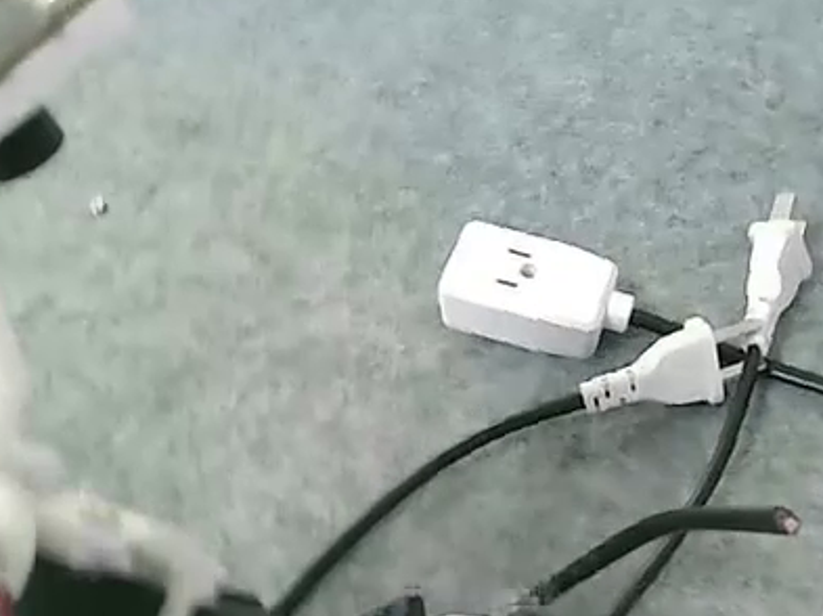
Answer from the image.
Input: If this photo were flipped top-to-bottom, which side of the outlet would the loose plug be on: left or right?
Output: Right
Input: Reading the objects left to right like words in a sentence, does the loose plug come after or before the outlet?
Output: After
